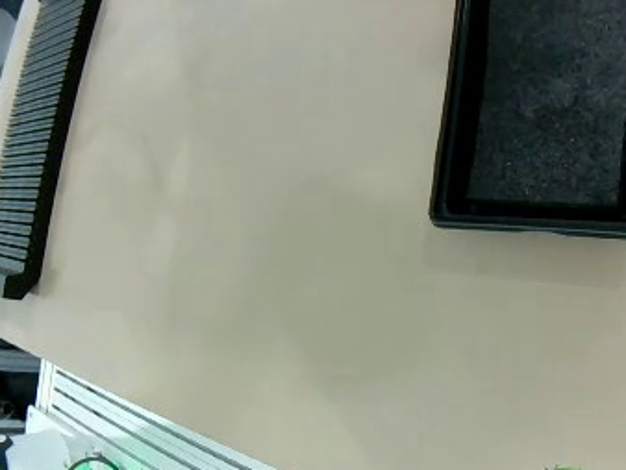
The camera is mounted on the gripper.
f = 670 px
Prompt: What is the distance between the camera and the tray at 550,82 (cm)? Roughly is fine. Number only.
Response: 38

Prompt: Let me know the depth of the rack at 34,119. In cm, please. Roughly is fine. Number only.
Response: 86

Prompt: Distance of pixel 93,132 from camera < 43 cm? (Y/N)
Response: N.

Prompt: From this vantage point, how far off is pixel 23,333 (cm)? Roughly is fine. Number only.
Response: 83

Prompt: So how far away from us is pixel 443,36 in this picture (cm)? Roughly is fine. Number only.
Response: 46

Prompt: pixel 367,73 vs pixel 589,213, which is further away
Response: pixel 367,73

Prompt: Of pixel 69,4 and pixel 149,308, which is a longer way from the camera?
Response: pixel 69,4

